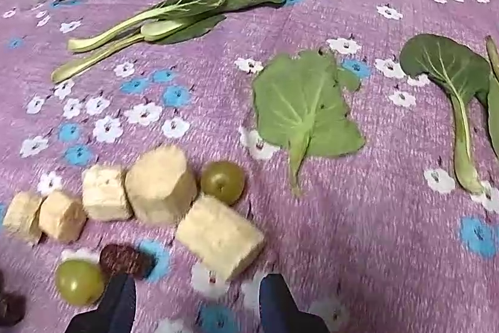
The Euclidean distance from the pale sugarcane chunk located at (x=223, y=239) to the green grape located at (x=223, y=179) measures 35 mm.
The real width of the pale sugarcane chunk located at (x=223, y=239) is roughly 38 mm.
